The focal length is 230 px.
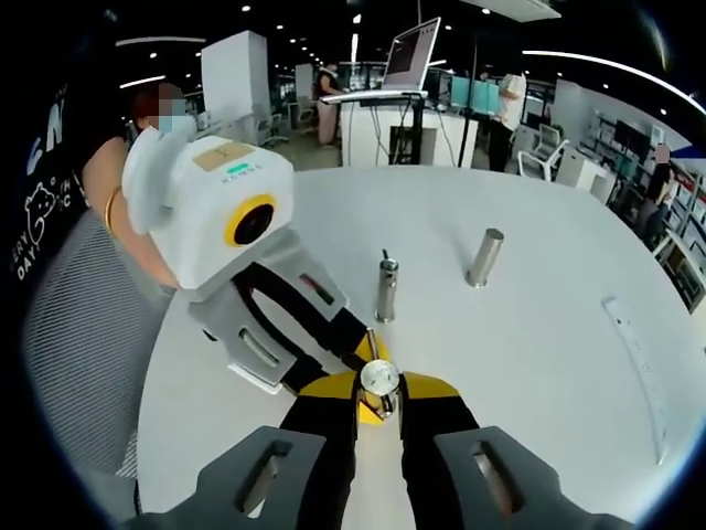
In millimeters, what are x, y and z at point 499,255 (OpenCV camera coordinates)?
(170, -18, 270)

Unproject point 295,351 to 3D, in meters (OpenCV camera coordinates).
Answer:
(-0.041, 0.046, 0.121)

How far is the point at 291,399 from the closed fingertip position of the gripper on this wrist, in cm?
7.4

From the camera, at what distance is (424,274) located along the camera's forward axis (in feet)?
0.805

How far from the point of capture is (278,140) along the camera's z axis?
367.6 cm

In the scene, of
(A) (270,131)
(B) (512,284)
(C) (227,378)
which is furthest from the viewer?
(A) (270,131)

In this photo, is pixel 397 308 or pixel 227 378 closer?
pixel 227 378

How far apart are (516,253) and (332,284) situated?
0.857 feet

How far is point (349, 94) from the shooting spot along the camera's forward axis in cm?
42.8

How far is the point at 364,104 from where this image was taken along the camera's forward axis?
0.574 m

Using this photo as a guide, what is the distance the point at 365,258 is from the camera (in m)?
0.262

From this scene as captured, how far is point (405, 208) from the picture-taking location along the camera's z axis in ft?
1.139

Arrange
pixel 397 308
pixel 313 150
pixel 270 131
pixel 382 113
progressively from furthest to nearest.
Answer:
pixel 270 131 > pixel 313 150 > pixel 382 113 > pixel 397 308

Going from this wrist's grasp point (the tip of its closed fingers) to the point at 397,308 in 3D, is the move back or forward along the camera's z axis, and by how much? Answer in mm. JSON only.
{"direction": "forward", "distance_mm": 87}

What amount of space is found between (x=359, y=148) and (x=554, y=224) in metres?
1.710

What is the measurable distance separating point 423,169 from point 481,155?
2.812m

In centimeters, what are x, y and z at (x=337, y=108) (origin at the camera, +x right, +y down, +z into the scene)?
(-43.8, -230.0, 276.1)

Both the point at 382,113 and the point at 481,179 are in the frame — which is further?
the point at 382,113

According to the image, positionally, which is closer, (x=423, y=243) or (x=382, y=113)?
(x=423, y=243)

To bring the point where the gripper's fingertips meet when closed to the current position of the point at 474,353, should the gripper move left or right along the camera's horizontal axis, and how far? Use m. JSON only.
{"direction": "right", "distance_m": 0.088}

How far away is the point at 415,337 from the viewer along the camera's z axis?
0.626 ft

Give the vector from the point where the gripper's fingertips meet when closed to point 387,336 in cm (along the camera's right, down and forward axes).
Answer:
(1.3, -0.6, 6.7)

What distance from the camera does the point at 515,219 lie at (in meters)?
0.343

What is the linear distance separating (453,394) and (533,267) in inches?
10.36

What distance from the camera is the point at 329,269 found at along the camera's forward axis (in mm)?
249

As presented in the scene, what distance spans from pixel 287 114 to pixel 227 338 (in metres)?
5.155

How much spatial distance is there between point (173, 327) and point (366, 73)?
17.277ft
